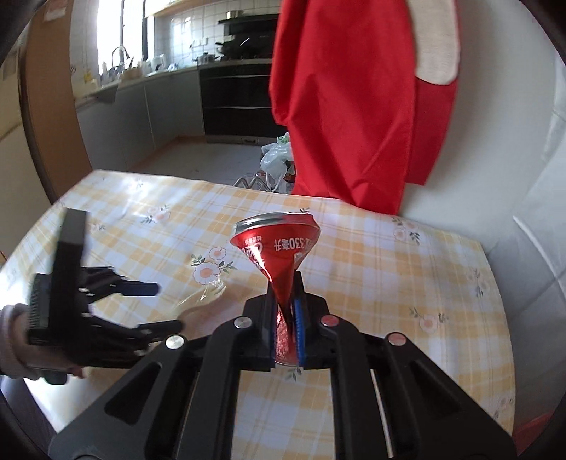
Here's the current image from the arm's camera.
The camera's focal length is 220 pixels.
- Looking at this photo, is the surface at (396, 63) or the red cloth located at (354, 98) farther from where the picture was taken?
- the red cloth located at (354, 98)
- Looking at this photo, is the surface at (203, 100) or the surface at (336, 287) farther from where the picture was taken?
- the surface at (203, 100)
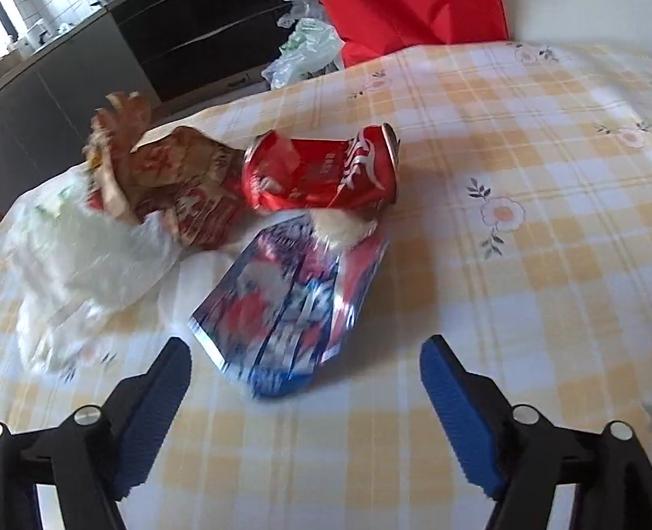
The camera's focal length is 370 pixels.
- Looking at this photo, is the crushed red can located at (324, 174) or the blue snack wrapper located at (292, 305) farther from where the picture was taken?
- the crushed red can
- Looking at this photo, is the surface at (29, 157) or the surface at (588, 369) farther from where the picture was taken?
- the surface at (29, 157)
